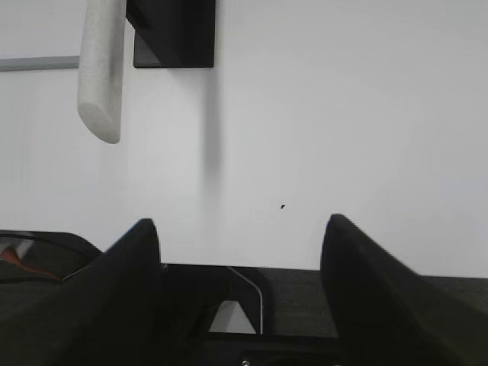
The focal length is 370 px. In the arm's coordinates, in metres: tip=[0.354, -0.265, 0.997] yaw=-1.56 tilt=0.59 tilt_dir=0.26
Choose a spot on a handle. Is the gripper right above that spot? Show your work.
Handle: at (101, 70)
Where the gripper would land: (277, 230)
Gap right in the image: about -0.086 m
Gap up in the image: about 0.091 m
Image right, in the arm's axes = (cos(yaw), sin(yaw)) = (cos(-1.56), sin(-1.56)) = (0.011, -1.000)
Image up, in the arm's axes = (-sin(yaw), cos(yaw)) = (1.000, 0.011)
Move = gap right * image right + gap up * image up = -0.086 * (0.011, -1.000) + 0.091 * (1.000, 0.011) = (0.090, 0.087) m
Goal = tip + move = (0.354, -0.265) + (0.090, 0.087) = (0.444, -0.178) m
Distance to move = sqrt(0.090^2 + 0.087^2) = 0.125 m
Lined up (within 0.02 m)? 0.125 >= 0.02, so no
